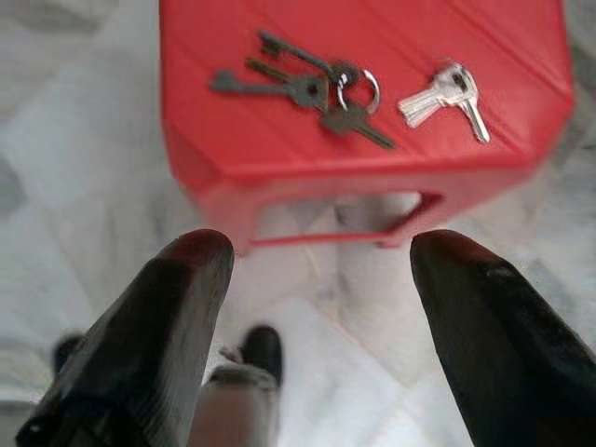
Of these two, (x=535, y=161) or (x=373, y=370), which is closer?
(x=535, y=161)

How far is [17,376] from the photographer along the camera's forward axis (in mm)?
614

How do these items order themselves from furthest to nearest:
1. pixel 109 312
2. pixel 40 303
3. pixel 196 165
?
pixel 40 303 > pixel 196 165 > pixel 109 312

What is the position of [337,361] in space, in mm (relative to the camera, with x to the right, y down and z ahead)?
(70, 245, 642)

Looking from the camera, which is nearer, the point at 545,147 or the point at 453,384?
the point at 453,384

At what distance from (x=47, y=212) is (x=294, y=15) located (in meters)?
0.608

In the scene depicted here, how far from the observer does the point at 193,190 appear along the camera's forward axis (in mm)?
241

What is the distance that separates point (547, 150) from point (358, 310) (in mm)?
456

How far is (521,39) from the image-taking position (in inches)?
9.90

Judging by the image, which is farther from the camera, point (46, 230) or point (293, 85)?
point (46, 230)

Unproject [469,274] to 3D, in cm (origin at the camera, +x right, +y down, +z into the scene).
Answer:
(3.4, 1.1, 7.3)

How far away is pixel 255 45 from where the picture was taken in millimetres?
234

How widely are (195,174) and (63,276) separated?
542 millimetres

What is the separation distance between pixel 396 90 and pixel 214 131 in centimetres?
11.8

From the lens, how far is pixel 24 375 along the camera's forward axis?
614mm

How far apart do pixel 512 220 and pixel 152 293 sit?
766mm

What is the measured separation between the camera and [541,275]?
68.9cm

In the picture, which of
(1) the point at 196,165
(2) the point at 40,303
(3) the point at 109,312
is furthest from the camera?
(2) the point at 40,303

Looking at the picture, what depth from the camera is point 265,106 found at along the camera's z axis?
0.229m

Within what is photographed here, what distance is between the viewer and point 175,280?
6.9 cm

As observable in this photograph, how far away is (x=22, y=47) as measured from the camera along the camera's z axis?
2.419ft

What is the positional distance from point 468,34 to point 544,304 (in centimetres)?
24.3

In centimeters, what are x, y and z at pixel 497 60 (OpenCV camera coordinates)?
(13.5, -10.8, 24.8)
